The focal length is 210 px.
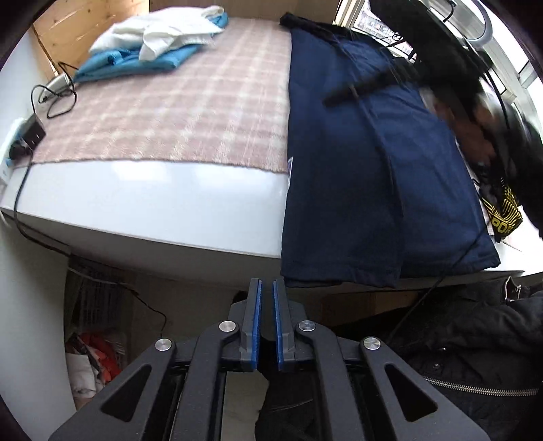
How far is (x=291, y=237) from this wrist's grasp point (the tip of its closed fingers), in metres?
0.038

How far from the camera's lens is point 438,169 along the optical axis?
0.705ft

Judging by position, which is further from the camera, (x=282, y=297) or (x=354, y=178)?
(x=354, y=178)

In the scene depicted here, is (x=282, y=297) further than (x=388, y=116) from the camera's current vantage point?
No

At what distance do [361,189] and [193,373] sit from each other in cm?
18.9

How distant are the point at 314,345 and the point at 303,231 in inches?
3.98

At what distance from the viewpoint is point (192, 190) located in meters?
0.166

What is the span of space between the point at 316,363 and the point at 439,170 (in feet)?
0.995

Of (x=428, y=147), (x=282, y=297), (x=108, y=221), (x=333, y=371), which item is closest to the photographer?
(x=333, y=371)

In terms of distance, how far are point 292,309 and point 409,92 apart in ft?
1.495

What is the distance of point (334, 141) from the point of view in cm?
19.6

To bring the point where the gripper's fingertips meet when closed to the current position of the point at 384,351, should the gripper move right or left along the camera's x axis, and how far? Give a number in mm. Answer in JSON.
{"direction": "right", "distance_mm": 42}

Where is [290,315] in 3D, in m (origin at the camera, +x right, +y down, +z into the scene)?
(0.009, 0.038, 0.085)

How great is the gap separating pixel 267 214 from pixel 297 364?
0.122 m

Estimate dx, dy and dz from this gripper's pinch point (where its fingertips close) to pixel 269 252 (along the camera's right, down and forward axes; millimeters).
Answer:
(0, -16, 27)

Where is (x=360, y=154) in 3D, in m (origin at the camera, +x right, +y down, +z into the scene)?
(0.095, -0.078, 0.195)

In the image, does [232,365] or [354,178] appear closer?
[232,365]

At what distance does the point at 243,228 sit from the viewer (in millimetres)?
161

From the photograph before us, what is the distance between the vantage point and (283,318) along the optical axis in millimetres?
82

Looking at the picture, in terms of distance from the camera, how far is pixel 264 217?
0.167 m

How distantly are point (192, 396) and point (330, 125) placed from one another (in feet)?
0.805

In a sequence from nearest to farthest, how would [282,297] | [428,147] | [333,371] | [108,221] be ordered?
[333,371], [282,297], [108,221], [428,147]

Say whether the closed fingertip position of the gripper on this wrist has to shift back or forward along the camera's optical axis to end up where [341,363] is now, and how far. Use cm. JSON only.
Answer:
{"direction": "back", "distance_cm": 7.6}

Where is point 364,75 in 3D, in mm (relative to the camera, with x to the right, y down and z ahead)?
(167, -269, 265)

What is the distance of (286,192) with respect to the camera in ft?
0.584

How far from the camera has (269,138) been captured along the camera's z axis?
0.196m

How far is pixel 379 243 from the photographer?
16.1 cm
